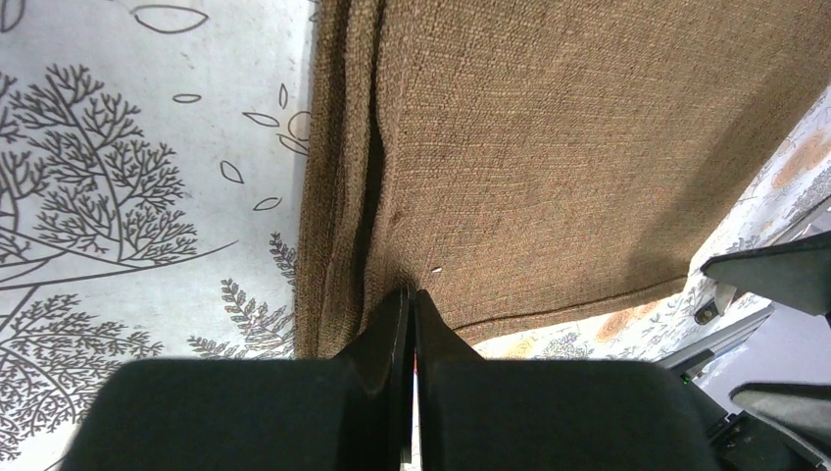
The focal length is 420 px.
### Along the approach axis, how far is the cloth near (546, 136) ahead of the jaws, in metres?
~0.031 m

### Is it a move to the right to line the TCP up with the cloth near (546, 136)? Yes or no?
Yes

